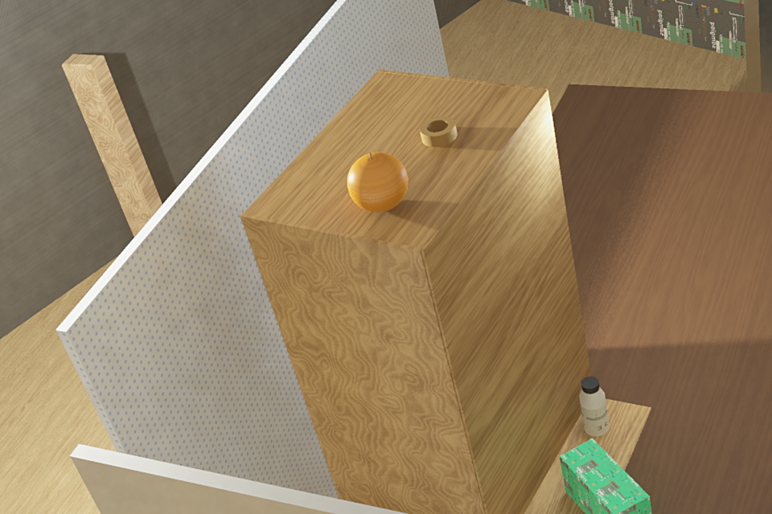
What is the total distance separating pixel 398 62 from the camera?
9.763 ft

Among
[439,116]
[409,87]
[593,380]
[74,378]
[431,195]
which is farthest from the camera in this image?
[74,378]

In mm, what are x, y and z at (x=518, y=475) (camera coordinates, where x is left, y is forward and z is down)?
(-214, 2040, 354)

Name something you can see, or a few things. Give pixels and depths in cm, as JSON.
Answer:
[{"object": "bottle", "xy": [593, 407], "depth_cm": 214.5}]

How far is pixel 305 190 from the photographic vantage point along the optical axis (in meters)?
1.808

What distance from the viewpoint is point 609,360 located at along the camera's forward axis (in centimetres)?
232.8

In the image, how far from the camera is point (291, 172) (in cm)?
185.3

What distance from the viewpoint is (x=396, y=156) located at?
71.98 inches

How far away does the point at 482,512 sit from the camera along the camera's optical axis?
1964 millimetres

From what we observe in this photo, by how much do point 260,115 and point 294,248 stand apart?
2.425 feet

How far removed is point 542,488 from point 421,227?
0.654 meters

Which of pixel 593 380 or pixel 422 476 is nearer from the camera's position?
pixel 422 476

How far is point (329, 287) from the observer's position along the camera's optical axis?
1.791 m

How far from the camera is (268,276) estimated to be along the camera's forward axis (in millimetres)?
1850

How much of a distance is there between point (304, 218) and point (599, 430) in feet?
2.407

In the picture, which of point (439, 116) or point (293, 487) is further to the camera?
point (293, 487)

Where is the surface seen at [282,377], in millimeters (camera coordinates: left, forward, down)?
(216, 2638, 252)

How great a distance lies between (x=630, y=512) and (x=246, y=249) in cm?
92.3
